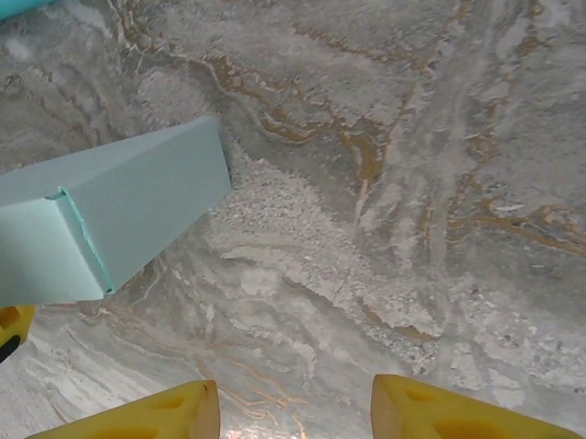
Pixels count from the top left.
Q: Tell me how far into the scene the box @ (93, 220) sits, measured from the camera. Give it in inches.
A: about 5.8 inches
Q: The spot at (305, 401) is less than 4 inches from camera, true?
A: no
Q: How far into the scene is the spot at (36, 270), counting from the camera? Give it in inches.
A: about 6.1 inches
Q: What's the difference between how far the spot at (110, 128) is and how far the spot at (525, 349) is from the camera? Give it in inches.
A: about 4.3 inches
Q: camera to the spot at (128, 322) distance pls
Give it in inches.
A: about 10.5 inches
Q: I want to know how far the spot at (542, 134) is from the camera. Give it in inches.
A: about 6.9 inches
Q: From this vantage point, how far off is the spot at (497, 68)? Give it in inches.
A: about 7.2 inches
